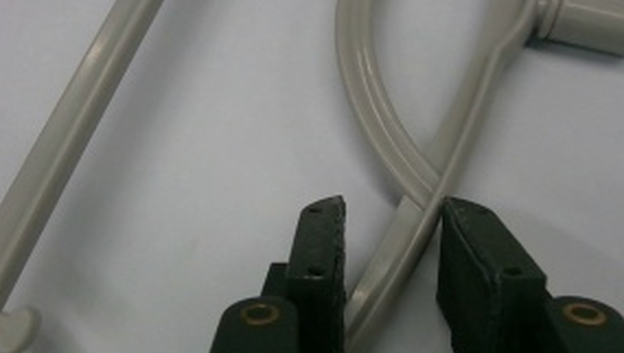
* **depth reading for the spot at pixel (171, 180) (centimeters):** 12.8
* **depth reading for the spot at pixel (29, 336) (centimeters):** 9.9
* **depth reading for the spot at pixel (574, 244) (centimeters):** 10.2
* **depth reading for the spot at pixel (200, 207) (centimeters):** 12.3
